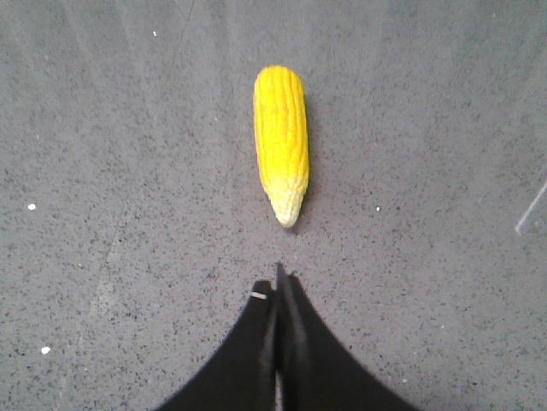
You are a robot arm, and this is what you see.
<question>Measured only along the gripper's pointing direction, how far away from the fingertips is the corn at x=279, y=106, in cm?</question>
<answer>about 28.8 cm</answer>
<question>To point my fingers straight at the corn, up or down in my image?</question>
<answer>up</answer>
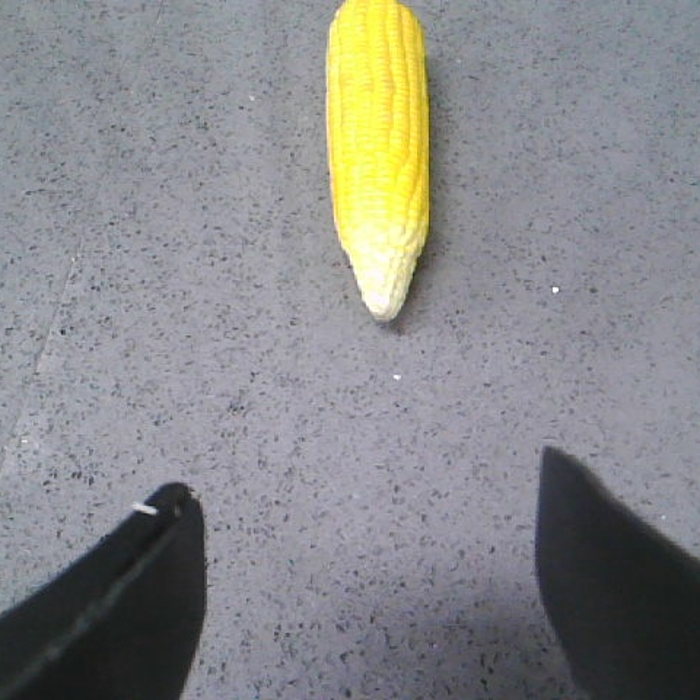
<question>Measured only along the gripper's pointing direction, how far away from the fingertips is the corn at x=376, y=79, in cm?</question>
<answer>about 25.5 cm</answer>
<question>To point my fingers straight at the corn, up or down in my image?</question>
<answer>up</answer>
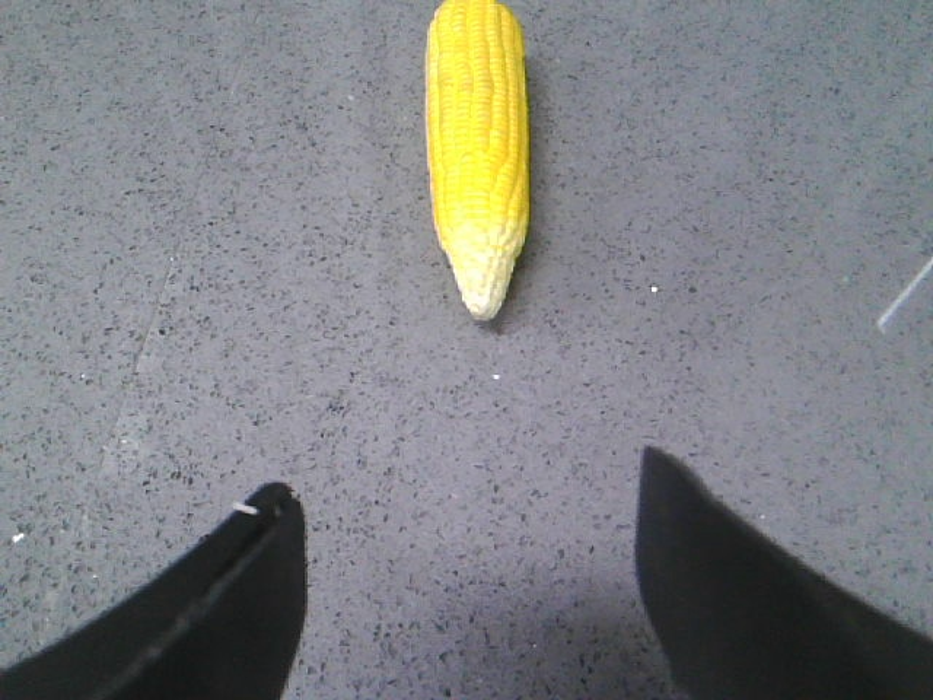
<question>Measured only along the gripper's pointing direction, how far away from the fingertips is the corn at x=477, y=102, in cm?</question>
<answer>about 24.3 cm</answer>
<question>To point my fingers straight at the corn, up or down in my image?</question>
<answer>up</answer>
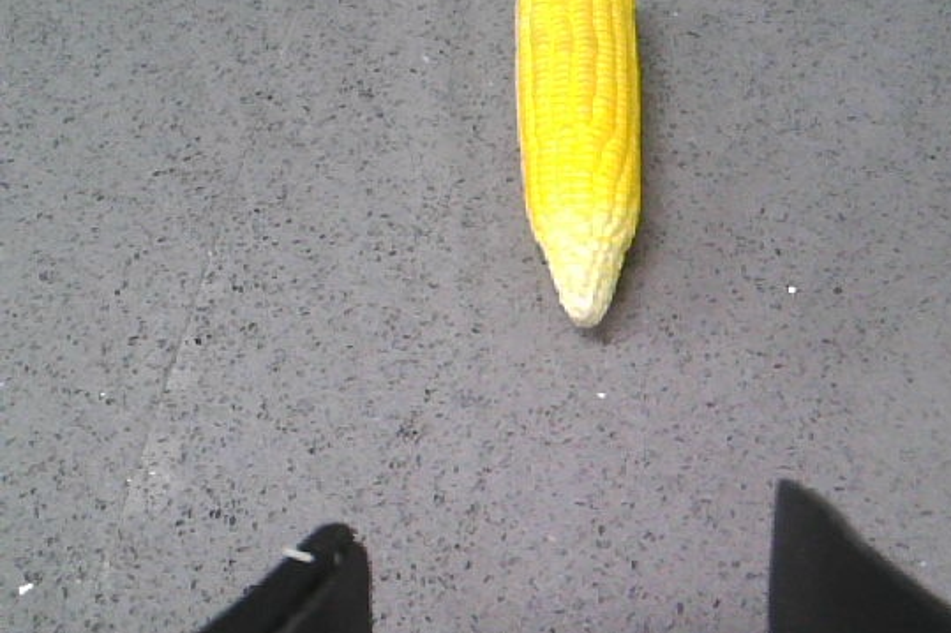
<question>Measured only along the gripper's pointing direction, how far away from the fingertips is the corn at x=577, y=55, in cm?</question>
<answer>about 24.9 cm</answer>
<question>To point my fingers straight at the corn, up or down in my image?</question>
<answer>up</answer>
